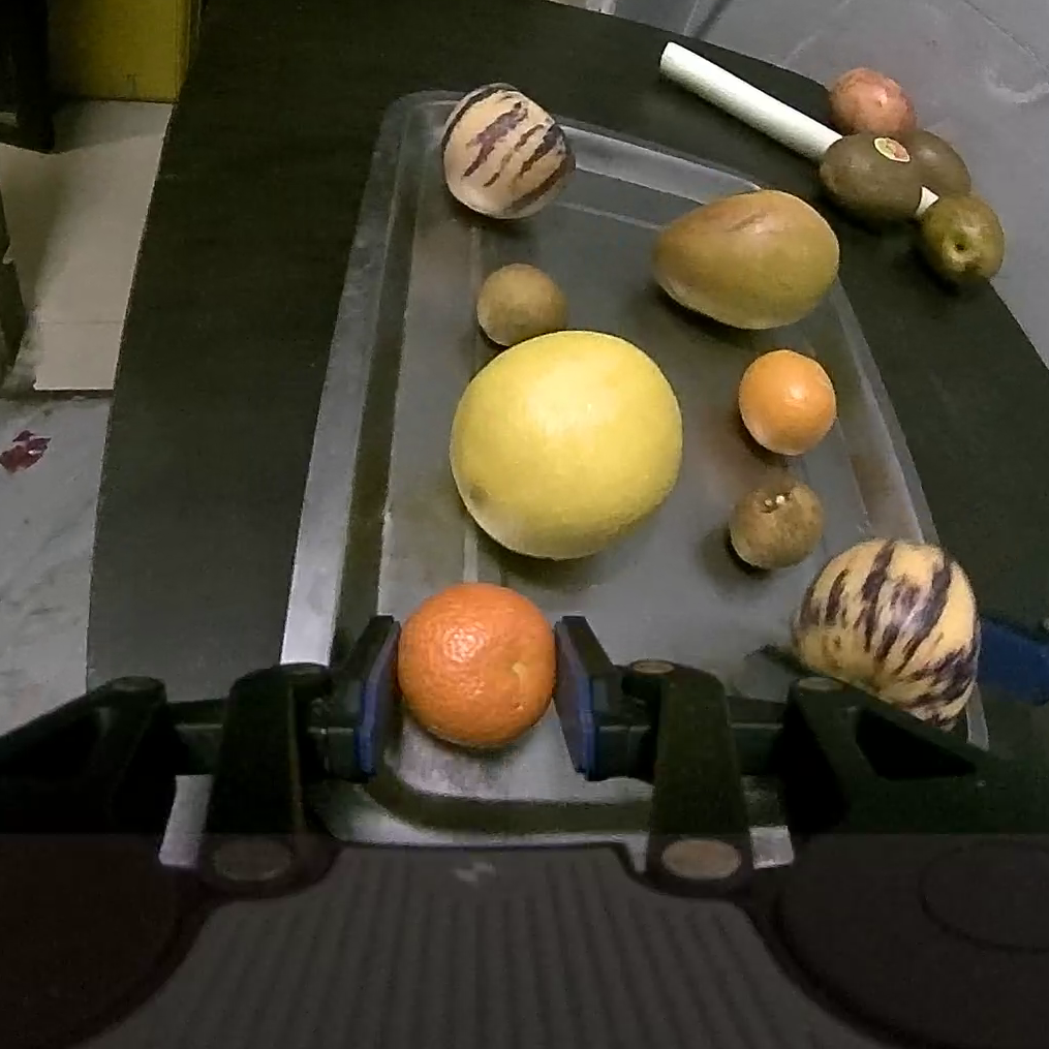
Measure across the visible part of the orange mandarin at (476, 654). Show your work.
True size ≈ 3.3 cm
Edges: (476, 582), (476, 751)
Apparent size = 751 - 582 = 169 px
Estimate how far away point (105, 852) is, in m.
0.057
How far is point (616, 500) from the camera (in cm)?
17.5
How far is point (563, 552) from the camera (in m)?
0.182
